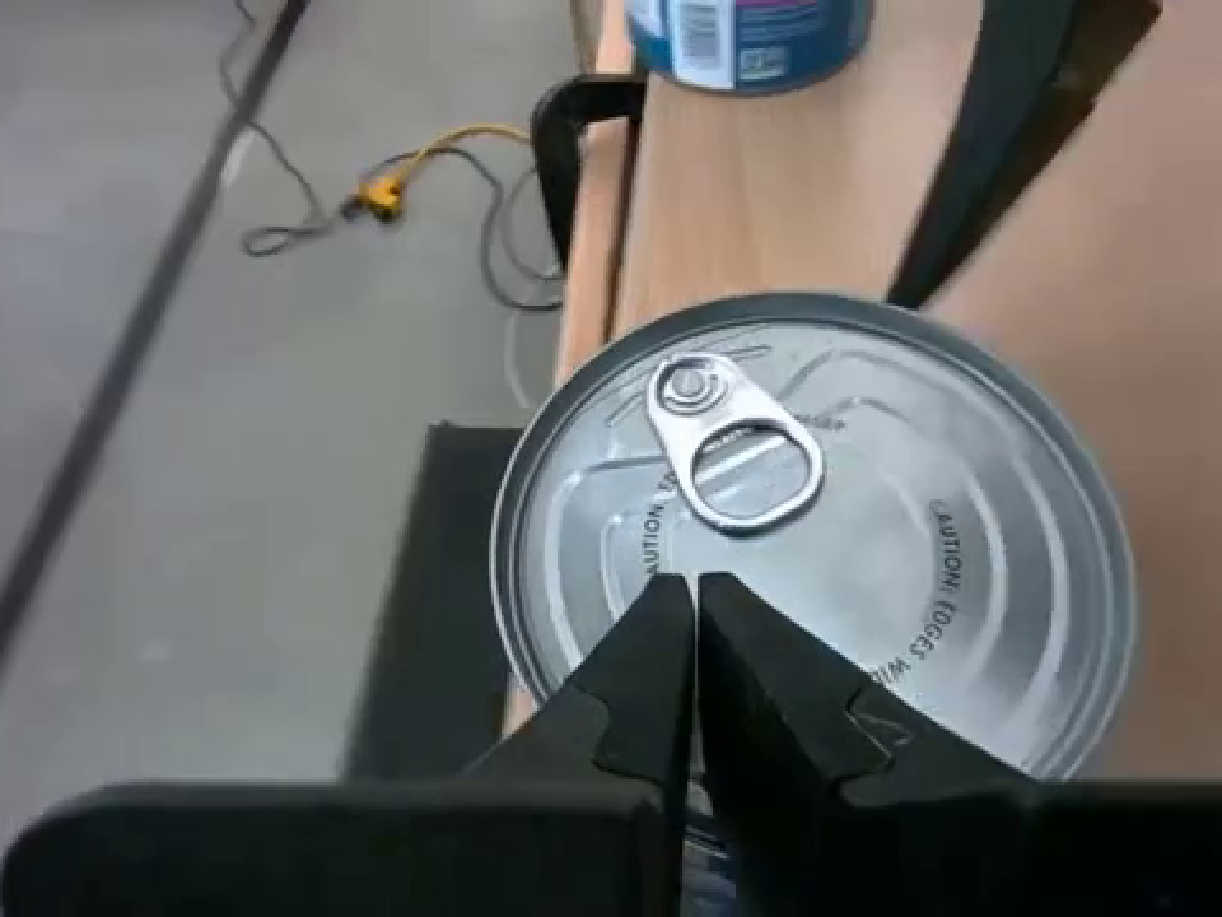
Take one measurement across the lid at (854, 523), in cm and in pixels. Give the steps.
Physical span ≈ 9.1 cm
Edges: (511, 470), (1129, 567)
Span in the image = √((1129 − 511)² + (567 − 470)²) = 626 px
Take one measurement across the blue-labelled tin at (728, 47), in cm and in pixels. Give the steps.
Physical span ≈ 6.7 cm
Edges: (635, 47), (859, 47)
Span in the image = 859 − 635 = 224 px
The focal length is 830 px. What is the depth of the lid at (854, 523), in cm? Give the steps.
Depth = focal length × physical span ÷ span in the image = 830 × 9.1 ÷ 626 = 12.1 cm
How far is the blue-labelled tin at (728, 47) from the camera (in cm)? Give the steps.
Depth = focal length × physical span ÷ span in the image = 830 × 6.7 ÷ 224 = 24.8 cm
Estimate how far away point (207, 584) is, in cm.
131.5
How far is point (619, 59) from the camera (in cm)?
27.7
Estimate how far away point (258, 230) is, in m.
1.684
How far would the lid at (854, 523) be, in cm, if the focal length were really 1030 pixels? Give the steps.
Depth = focal length × physical span ÷ span in the image = 1030 × 9.1 ÷ 626 = 15.0 cm
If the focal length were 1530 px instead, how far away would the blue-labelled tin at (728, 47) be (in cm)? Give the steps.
Depth = focal length × physical span ÷ span in the image = 1530 × 6.7 ÷ 224 = 45.8 cm
